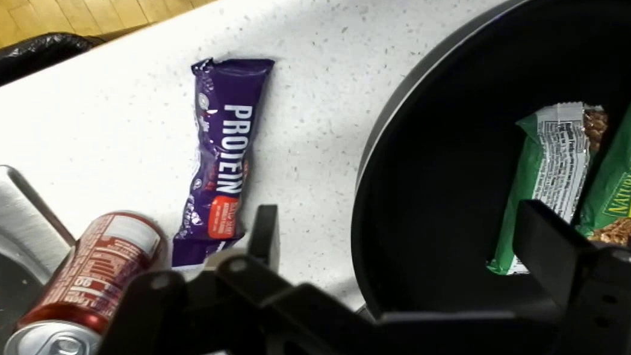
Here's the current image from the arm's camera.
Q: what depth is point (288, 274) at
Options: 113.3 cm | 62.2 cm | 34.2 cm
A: 34.2 cm
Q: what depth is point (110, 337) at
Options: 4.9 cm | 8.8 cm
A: 8.8 cm
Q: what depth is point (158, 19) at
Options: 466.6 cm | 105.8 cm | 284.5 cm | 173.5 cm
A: 105.8 cm
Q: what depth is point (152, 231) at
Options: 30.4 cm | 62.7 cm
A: 30.4 cm
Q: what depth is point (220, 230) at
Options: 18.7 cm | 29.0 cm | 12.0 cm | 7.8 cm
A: 29.0 cm
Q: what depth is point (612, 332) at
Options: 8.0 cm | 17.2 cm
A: 8.0 cm
